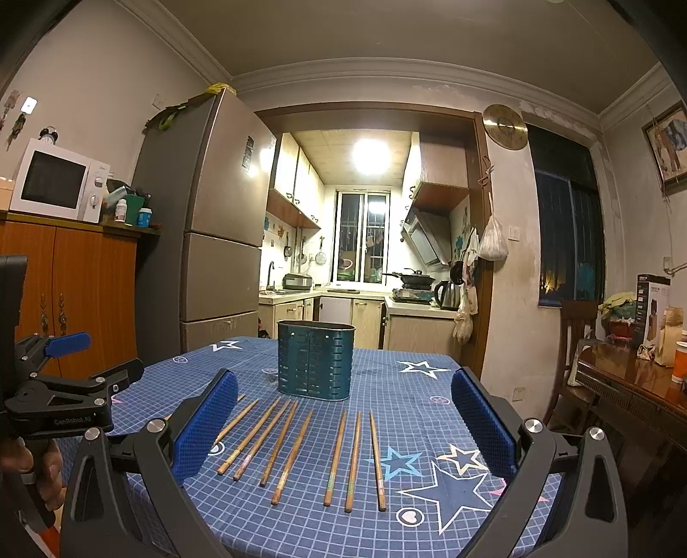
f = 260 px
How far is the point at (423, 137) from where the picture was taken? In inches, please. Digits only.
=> 64.4
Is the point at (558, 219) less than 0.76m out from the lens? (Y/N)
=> N
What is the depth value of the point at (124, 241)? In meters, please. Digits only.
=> 0.766
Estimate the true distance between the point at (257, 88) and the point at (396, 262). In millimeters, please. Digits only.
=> 2771
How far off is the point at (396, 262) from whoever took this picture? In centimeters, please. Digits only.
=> 360.1
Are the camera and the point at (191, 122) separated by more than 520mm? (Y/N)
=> Y
